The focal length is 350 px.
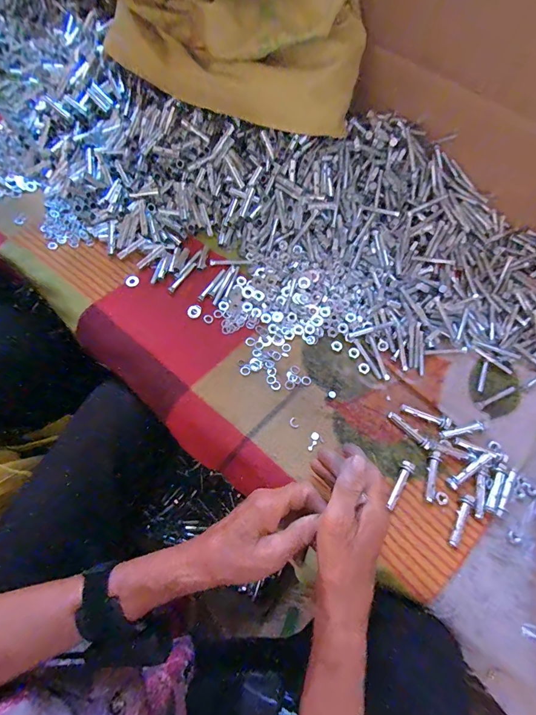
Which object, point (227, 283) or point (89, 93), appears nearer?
point (227, 283)

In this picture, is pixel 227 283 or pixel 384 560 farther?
pixel 227 283

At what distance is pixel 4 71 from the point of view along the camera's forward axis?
0.61m

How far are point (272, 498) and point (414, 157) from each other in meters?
0.49

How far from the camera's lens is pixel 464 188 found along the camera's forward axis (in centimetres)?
52.3

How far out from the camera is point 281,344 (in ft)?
1.47

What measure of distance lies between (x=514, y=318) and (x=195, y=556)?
0.47 m

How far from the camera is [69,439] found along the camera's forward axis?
0.45 meters

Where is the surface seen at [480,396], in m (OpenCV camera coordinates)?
(0.258, 0.049, 0.431)

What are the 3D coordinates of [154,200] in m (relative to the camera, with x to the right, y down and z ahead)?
(-0.156, -0.215, 0.490)

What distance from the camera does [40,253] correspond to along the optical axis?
0.48 metres

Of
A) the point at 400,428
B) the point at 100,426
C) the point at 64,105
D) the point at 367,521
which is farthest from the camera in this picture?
the point at 64,105

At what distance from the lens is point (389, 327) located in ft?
1.47

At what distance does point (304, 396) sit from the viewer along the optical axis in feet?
1.37

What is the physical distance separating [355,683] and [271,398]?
260mm

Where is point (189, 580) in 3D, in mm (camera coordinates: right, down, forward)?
(-62, 176, 264)

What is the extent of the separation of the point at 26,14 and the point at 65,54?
0.21 meters

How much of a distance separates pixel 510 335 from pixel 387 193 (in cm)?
25.3

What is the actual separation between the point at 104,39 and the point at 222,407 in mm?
553

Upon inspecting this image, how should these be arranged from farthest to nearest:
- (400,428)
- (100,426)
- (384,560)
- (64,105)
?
(64,105)
(100,426)
(400,428)
(384,560)

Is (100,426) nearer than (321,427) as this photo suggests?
No

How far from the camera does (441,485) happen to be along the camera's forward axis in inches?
15.19

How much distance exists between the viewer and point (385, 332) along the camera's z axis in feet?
1.47
